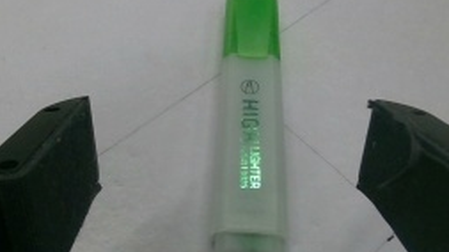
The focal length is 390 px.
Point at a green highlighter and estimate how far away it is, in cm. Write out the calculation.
Pixel: (251, 133)
Edge pixels: (217, 127), (283, 127)
Span in the image = 283 - 217 = 66 px
True span: about 2.4 cm
Depth = focal length * true span / span in the image = 390 * 2.4 / 66 = 14.2 cm
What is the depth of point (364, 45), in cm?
17.7
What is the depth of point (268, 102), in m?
0.145
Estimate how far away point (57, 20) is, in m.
0.184
